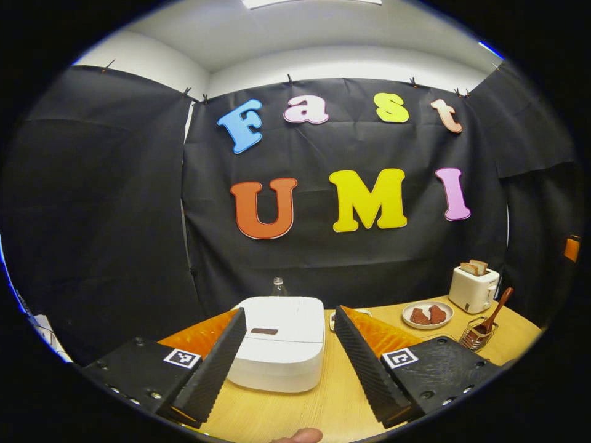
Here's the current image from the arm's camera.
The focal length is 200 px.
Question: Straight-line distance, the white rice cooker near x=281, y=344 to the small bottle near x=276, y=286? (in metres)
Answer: 0.249 metres

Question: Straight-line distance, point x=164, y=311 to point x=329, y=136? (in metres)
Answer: 1.148 metres

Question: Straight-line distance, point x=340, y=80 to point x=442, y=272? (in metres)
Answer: 1.200 metres

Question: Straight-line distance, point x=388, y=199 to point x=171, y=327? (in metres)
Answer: 1.170 metres

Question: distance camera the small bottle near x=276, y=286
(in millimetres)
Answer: 504 millimetres

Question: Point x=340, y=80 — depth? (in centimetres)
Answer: 76.0 centimetres

